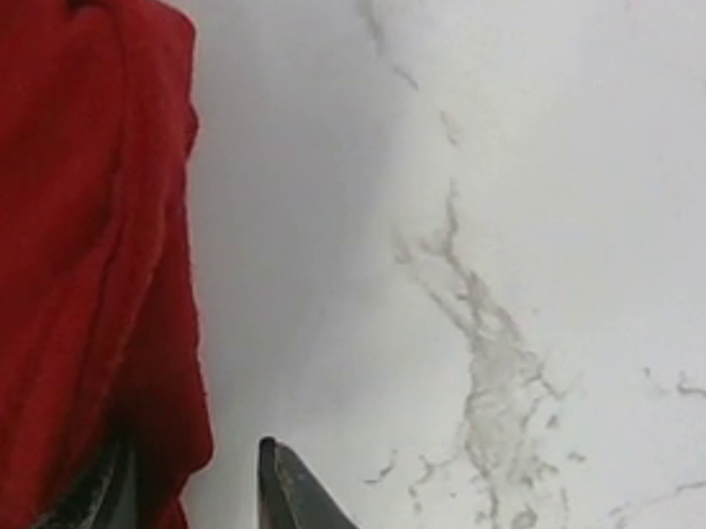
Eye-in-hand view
Please verify whether the lens is less than 9 cm from pixel 358,371. Reply YES or NO.
=> NO
am i right that pixel 689,181 is further from camera than pixel 116,34
Reply YES or NO.
=> YES
Pixel 62,57 is how far from pixel 663,270?
=> 10.1 cm
How far away does pixel 1,21 sit from the point where this was shot?
=> 13.1 cm
In terms of distance to the camera, which is greater: pixel 62,57 or pixel 563,155?
=> Pixel 563,155
